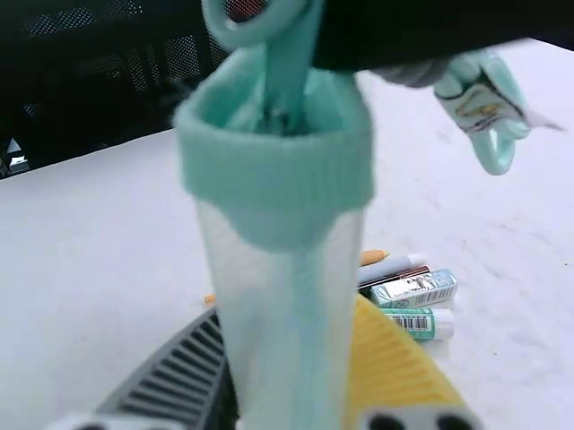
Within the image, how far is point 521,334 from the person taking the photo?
264 mm

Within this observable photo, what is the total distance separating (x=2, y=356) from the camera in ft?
0.905

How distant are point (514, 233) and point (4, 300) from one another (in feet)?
1.323

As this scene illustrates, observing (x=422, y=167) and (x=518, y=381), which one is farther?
(x=422, y=167)

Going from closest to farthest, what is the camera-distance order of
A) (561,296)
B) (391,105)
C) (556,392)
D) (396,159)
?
(556,392) < (561,296) < (396,159) < (391,105)

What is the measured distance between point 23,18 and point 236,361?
49.9 cm

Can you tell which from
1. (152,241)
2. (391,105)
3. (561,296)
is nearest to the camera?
(561,296)

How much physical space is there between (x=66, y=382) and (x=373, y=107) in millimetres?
413

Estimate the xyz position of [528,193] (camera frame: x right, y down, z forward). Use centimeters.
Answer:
(21.3, -2.0, 35.9)

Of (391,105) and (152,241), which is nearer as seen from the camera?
(152,241)

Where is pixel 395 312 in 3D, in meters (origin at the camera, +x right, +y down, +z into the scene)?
(0.072, 0.063, 0.269)

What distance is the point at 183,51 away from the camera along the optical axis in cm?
59.0

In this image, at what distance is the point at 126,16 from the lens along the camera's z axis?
51.0cm

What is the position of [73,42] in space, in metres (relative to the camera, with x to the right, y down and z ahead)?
(-0.259, -0.213, 0.495)

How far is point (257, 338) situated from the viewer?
11.3 cm

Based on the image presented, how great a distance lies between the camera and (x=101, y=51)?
1.712ft

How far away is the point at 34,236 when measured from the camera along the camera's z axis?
361 mm

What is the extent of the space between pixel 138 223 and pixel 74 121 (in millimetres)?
301

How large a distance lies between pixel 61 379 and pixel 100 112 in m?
0.423

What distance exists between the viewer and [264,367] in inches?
4.56

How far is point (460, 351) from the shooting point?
0.259 meters

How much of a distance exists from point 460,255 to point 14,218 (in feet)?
1.296

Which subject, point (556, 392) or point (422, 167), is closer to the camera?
point (556, 392)
